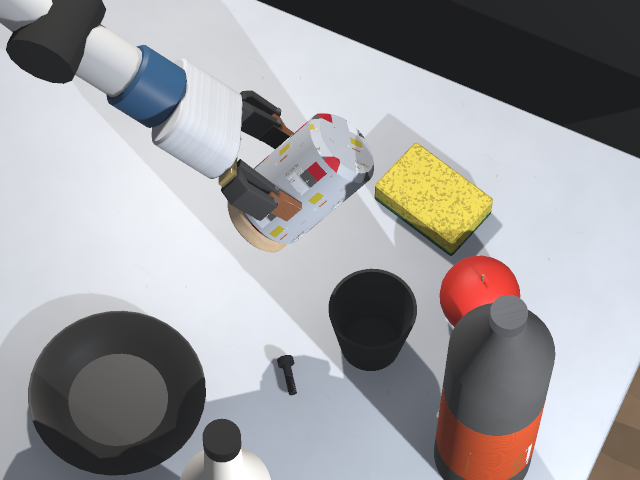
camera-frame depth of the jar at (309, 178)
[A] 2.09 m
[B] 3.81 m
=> A
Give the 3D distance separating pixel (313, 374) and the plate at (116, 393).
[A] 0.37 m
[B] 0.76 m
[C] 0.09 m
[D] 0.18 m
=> D
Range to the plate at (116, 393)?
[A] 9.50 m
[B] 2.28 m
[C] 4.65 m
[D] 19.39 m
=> B
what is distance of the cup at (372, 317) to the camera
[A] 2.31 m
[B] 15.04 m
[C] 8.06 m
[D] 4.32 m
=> A
